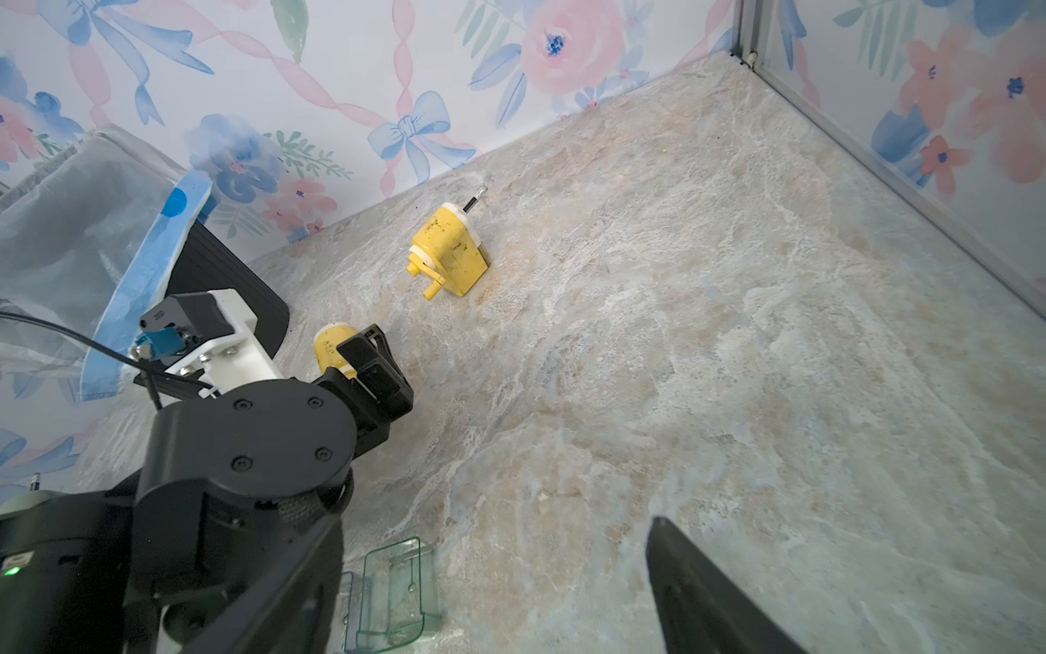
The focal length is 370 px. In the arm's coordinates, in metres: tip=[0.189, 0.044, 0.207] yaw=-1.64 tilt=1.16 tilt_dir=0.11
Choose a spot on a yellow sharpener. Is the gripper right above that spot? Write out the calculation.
Yellow sharpener: at (448, 255)
Spot straight below the gripper: (614, 595)
Gap right in the image ≈ -0.120 m
Gap up in the image ≈ 0.287 m
Image right, in the arm's axes = (cos(yaw), sin(yaw)) = (cos(-1.64), sin(-1.64)) = (-0.069, -0.998)
Image up, in the arm's axes = (-sin(yaw), cos(yaw)) = (0.998, -0.069)
Move = gap right × image right + gap up × image up = -0.120 × (-0.069, -0.998) + 0.287 × (0.998, -0.069) = (0.295, 0.100) m
Target = tip + move = (0.189, 0.044) + (0.295, 0.100) = (0.484, 0.144) m
Distance to move = √(0.295² + 0.100²) = 0.311 m
Lined up (within 0.02 m)? 0.311 ≥ 0.02, so no
